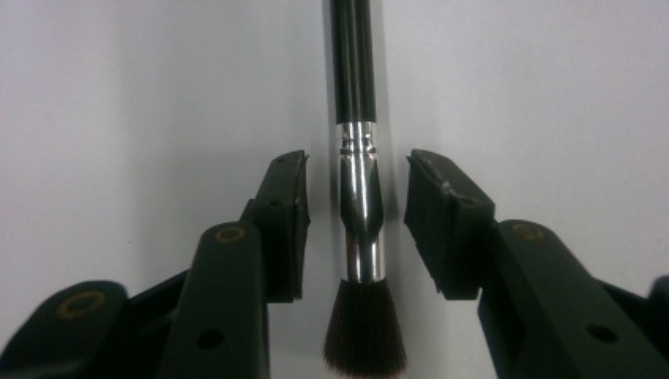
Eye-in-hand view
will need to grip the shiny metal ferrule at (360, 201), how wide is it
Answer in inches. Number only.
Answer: 0.4
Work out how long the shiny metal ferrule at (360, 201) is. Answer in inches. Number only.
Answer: 1.7
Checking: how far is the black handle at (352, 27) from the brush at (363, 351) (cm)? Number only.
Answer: 8.9
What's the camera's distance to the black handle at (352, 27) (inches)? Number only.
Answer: 3.9
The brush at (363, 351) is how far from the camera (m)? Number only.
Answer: 0.088
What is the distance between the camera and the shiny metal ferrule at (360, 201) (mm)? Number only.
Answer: 90
